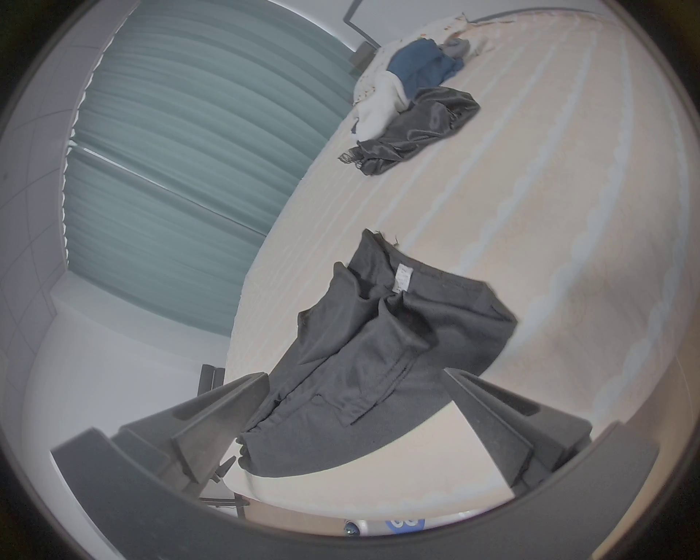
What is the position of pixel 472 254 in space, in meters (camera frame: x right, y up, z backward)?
(0.111, 0.023, -0.152)

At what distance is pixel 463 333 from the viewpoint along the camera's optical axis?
0.401 feet

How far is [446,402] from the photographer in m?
0.121

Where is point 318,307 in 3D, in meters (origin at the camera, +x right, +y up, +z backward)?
(-0.052, -0.044, -0.303)

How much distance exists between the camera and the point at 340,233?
1.218ft

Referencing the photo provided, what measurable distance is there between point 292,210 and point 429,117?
0.868m

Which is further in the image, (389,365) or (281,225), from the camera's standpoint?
(281,225)

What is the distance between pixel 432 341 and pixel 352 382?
0.290 feet

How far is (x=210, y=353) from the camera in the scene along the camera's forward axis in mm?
1976

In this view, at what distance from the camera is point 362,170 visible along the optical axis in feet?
1.184

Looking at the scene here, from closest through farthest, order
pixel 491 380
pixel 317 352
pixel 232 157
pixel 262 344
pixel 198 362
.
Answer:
pixel 491 380 → pixel 317 352 → pixel 262 344 → pixel 232 157 → pixel 198 362

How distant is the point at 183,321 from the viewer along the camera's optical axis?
1918 millimetres

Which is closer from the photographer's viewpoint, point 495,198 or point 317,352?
point 495,198

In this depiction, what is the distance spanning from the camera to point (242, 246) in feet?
5.456

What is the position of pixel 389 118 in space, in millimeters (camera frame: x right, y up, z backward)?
(75, 305, -286)

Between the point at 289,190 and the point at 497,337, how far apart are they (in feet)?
5.591

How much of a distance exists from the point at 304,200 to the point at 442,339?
2.691 ft

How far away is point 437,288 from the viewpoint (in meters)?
0.168

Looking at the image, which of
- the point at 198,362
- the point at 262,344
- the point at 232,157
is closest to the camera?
the point at 262,344

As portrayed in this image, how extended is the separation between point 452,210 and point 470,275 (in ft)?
0.263

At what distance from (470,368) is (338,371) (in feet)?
0.445

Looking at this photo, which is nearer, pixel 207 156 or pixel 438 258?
pixel 438 258

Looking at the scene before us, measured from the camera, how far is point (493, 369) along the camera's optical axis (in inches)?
4.19
